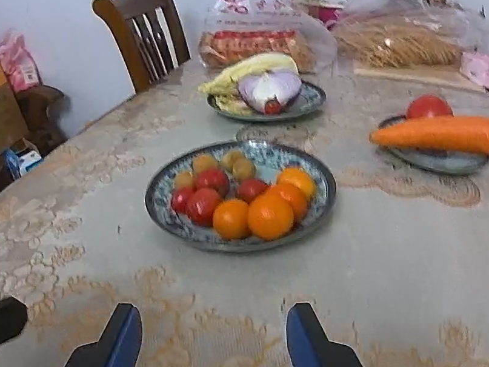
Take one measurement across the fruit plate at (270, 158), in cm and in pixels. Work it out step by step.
Real span ≈ 17.3 cm
Edge pixels: (145, 196), (335, 196)
Span in the image = 335 - 145 = 190 px
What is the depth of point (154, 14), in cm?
102.6
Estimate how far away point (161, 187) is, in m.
0.36
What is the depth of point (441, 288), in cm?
24.2
